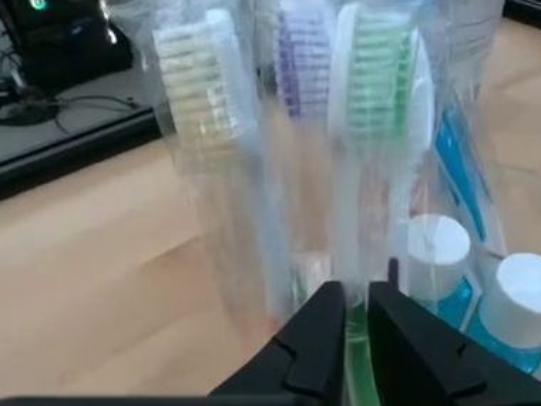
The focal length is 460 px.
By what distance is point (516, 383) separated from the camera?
5.7cm

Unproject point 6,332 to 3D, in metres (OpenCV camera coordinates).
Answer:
(-0.135, 0.067, 0.246)

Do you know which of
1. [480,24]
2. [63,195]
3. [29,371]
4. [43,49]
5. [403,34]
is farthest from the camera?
[43,49]

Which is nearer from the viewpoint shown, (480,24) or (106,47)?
(480,24)

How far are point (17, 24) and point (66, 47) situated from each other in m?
0.204

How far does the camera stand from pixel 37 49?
216.3 cm

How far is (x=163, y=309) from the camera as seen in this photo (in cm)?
24.8

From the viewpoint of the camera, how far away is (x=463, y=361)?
0.064 m

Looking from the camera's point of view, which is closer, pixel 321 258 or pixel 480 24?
pixel 321 258

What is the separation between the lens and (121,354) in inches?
9.07

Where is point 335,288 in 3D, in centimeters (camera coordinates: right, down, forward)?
(1.4, 1.9, 9.9)

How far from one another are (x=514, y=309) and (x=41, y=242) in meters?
0.268

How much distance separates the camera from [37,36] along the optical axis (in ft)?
7.026

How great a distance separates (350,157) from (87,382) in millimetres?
184

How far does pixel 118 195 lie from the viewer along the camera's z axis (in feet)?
1.053

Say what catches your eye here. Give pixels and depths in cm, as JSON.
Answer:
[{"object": "green brush", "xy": [377, 61], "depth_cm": 9.7}]

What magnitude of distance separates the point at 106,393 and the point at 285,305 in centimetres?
14.6

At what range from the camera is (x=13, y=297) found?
0.263m
